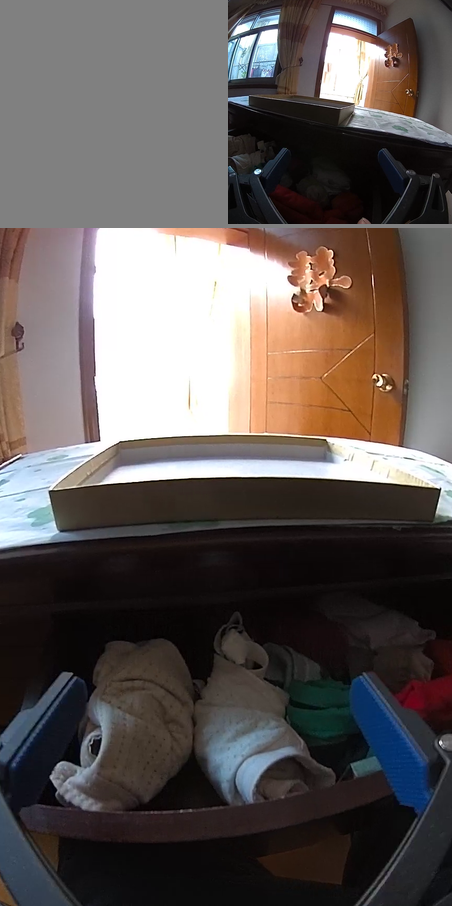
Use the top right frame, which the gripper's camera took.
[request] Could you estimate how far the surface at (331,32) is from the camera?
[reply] Approximately 1.14 meters.
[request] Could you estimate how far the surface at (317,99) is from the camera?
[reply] Approximately 0.39 meters.
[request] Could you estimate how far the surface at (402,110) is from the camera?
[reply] Approximately 0.77 meters.
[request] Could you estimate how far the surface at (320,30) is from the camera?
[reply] Approximately 0.99 meters.
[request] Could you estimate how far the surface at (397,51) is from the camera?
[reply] Approximately 0.79 meters.
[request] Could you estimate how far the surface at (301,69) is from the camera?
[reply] Approximately 1.03 meters.
